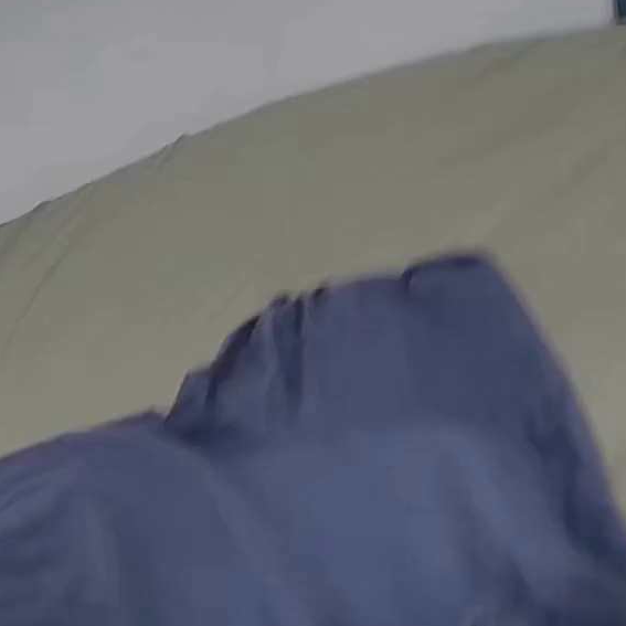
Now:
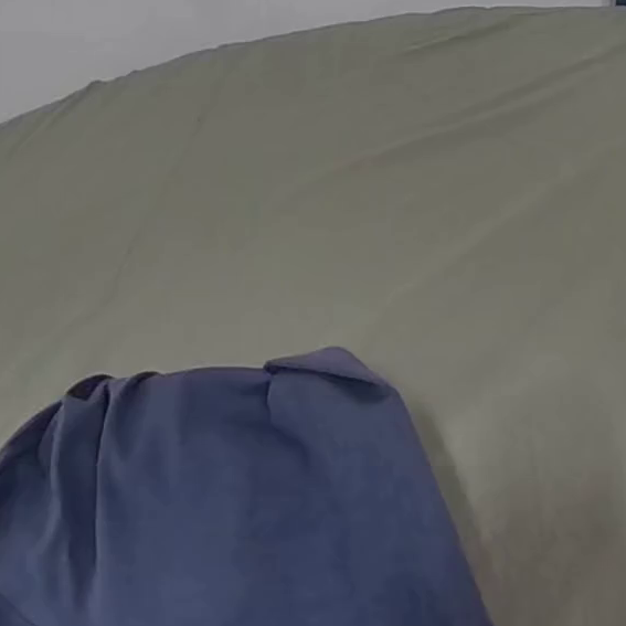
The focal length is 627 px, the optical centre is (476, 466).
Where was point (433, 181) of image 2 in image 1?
[492, 168]
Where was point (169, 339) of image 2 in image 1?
[325, 282]
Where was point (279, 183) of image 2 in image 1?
[379, 184]
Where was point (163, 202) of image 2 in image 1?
[290, 207]
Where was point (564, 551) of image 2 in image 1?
[606, 346]
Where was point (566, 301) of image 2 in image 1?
[593, 224]
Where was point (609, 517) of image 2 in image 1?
out of view
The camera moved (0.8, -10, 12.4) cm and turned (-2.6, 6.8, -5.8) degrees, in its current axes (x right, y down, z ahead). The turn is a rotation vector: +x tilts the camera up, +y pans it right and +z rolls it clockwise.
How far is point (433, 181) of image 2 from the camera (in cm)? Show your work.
Same point in image 1: (492, 168)
Lens distortion: too large to triangulate
Estimated depth ≈ 34.3 cm
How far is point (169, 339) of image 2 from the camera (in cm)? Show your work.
Same point in image 1: (325, 282)
Lens distortion: too large to triangulate
Estimated depth ≈ 27.6 cm
